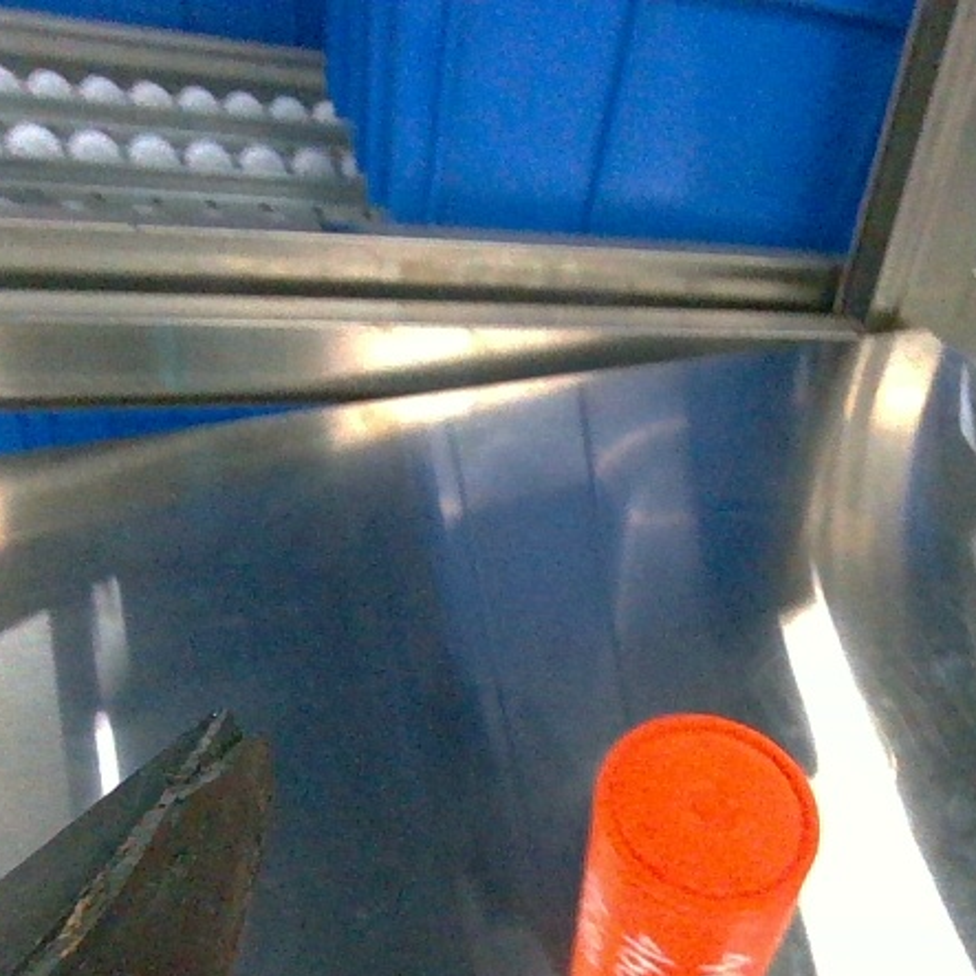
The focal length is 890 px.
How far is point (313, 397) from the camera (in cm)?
48.9
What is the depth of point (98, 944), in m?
0.069
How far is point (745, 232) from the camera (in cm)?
60.3
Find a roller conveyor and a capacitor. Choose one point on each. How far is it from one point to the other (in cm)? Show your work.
Roller conveyor: at (51, 144), depth ≈ 62.4 cm
Capacitor: at (690, 895), depth ≈ 17.5 cm
Offset across the image ≈ 52.1 cm
Depth offset = 62.4 - 17.5 = 44.9 cm
Total distance = √(offset across the image² + depth offset²) = √(52.1² + 44.9²) = 68.8 cm
